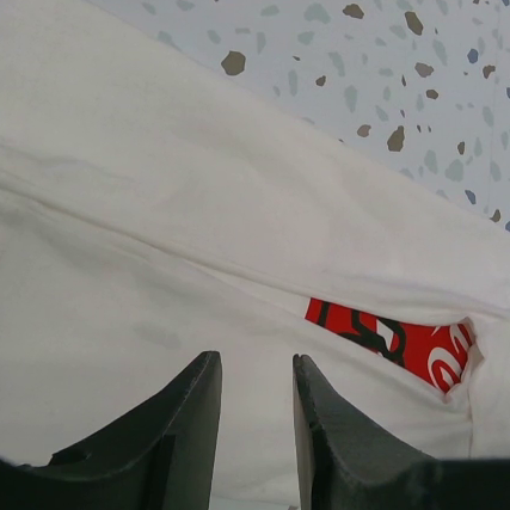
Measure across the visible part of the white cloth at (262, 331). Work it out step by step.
Physical span: about 25.1 cm
Edges: (240, 496), (291, 117)
Span in pixels = sqrt((291 - 240)^2 + (496 - 117)^2) = 382 px
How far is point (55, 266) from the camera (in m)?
0.247
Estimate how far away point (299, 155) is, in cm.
32.1
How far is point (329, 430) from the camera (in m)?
0.085
